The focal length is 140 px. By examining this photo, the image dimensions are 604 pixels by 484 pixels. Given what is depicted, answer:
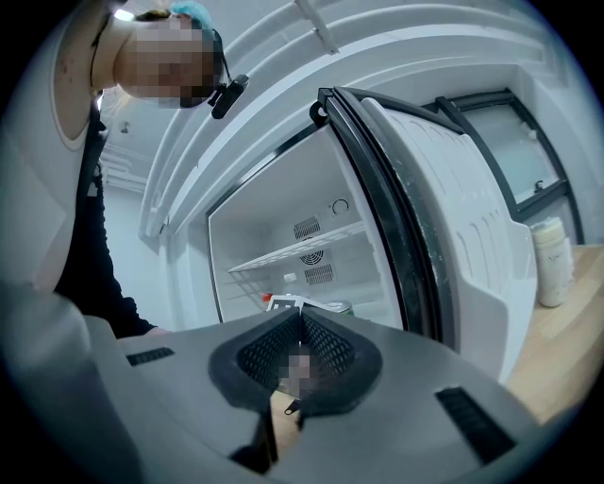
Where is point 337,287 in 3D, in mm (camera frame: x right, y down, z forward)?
(94, 136, 374)

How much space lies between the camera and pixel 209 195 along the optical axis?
46.44 inches

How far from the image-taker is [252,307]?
0.373 m

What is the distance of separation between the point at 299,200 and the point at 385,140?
28.7cm

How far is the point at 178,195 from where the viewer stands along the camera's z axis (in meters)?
1.204

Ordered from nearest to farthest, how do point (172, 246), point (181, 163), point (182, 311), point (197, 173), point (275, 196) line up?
point (275, 196)
point (181, 163)
point (197, 173)
point (182, 311)
point (172, 246)

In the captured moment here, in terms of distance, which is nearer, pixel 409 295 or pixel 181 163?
pixel 409 295

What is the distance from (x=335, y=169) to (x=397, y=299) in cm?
26.1

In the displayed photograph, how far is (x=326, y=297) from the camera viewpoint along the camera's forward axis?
0.390 metres

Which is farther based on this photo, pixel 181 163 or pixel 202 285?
pixel 202 285

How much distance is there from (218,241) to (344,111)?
15.54 inches

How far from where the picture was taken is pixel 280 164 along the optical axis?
243 millimetres

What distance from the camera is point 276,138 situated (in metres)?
0.793

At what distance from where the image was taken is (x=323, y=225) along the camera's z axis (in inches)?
15.95

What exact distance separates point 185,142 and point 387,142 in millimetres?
1269

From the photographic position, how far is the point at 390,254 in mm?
140

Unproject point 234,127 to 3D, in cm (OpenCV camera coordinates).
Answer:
(-48.2, -78.1, 78.8)
